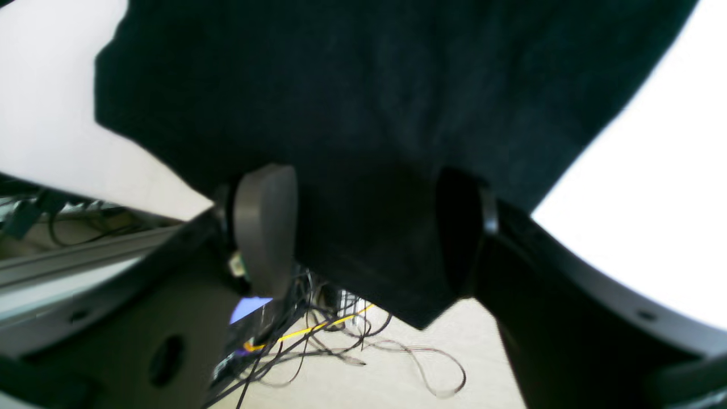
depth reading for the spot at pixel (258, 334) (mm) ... 757
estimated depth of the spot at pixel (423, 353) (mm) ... 893
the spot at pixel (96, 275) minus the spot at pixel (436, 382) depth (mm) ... -671
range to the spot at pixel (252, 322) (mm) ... 742
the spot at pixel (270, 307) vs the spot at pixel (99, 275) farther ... spot at pixel (270, 307)
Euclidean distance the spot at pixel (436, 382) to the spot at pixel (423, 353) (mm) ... 87
